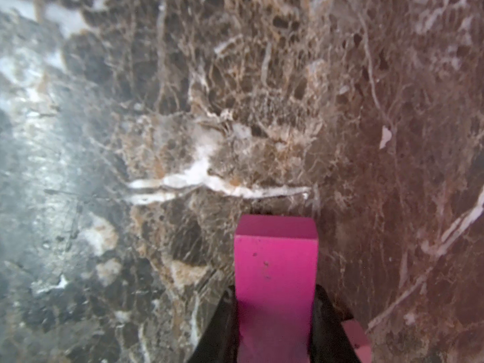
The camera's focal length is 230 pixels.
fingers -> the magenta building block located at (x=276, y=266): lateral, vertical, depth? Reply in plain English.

0.0 inches to the right, 0.8 inches up and 0.2 inches back in the gripper frame.

